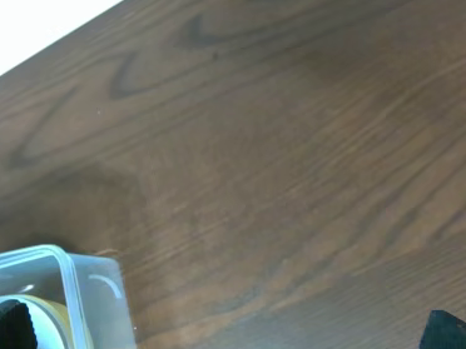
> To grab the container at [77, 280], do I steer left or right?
left
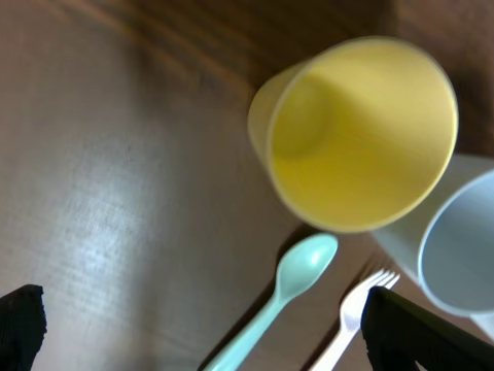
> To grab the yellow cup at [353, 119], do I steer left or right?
right
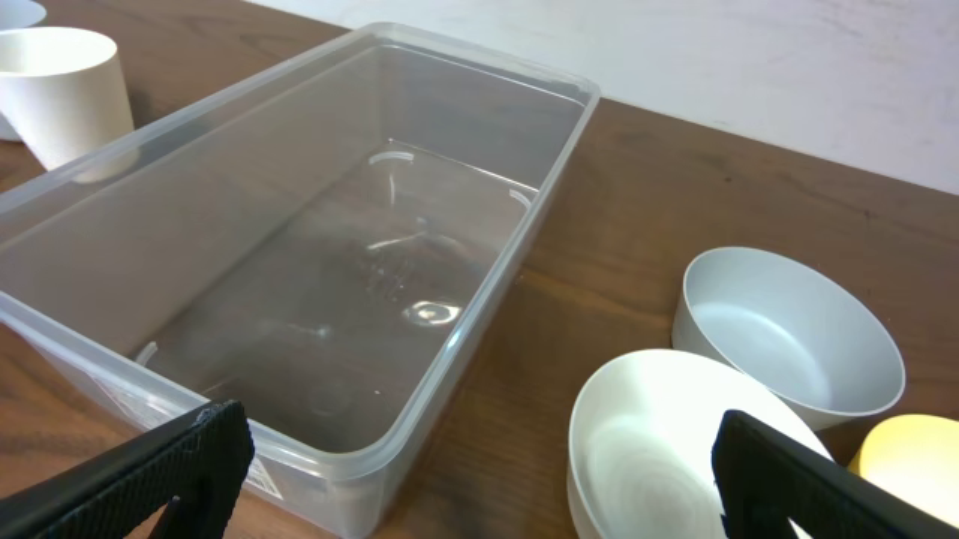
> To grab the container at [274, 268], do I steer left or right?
left
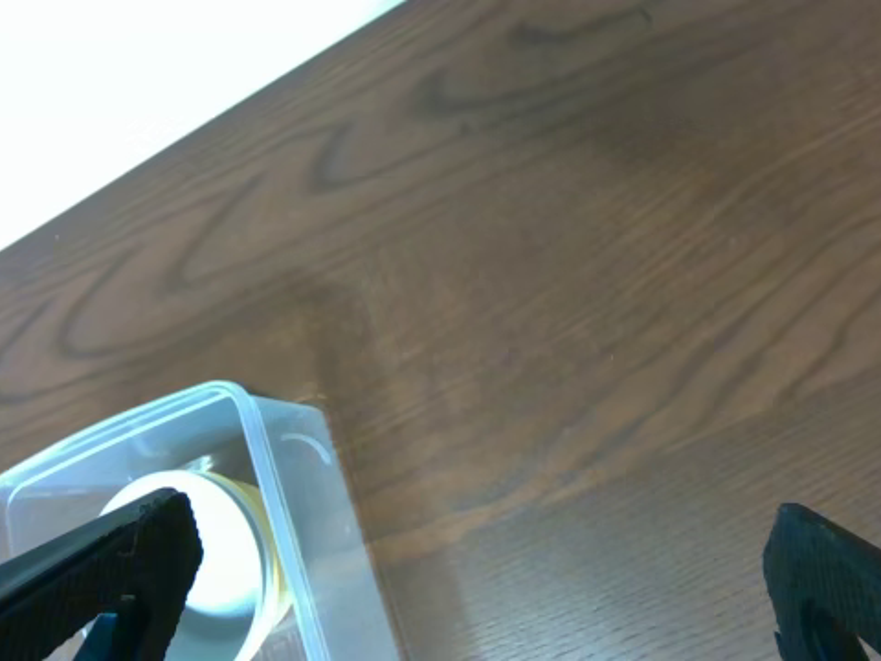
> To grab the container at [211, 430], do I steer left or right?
left
